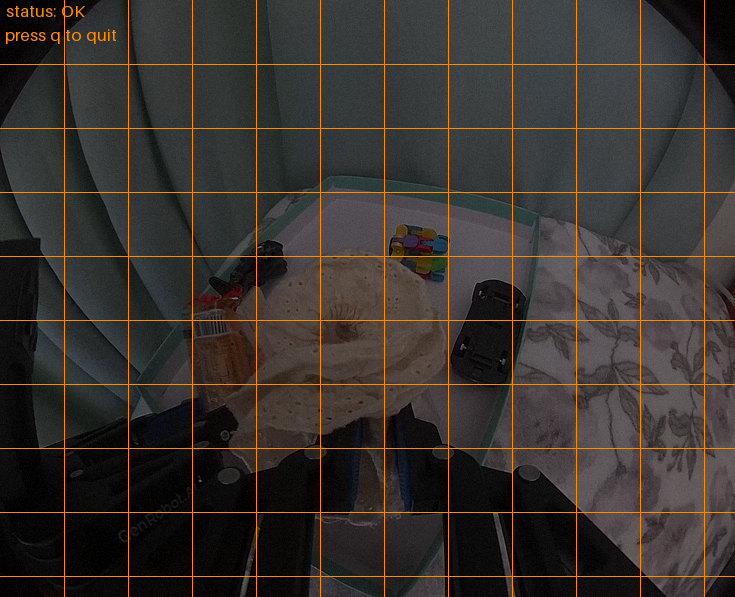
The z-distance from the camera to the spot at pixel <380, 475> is 91 mm.
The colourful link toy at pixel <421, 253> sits 195 mm from the camera.
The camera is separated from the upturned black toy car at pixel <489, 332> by 150 mm.
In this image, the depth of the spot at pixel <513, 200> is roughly 243 mm.
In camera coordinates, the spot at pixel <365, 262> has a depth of 121 mm.
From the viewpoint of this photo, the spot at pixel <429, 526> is 117 mm away.
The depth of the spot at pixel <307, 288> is 123 mm.
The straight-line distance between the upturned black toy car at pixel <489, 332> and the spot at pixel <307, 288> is 101 mm.
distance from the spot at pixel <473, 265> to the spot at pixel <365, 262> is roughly 130 mm
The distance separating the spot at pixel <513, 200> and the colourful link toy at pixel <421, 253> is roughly 142 mm.
